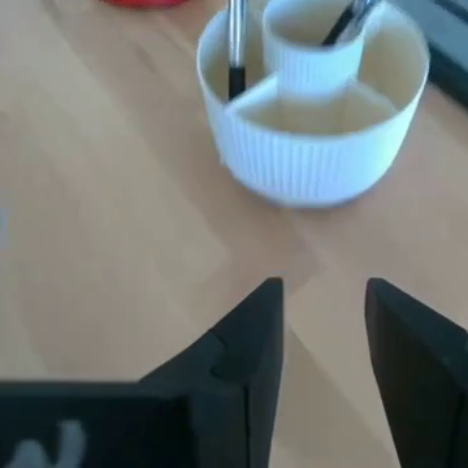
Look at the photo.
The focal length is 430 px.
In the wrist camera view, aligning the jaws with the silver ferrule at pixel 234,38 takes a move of 52 mm to the left and 82 mm up.
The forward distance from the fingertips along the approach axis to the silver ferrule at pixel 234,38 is 231 mm.
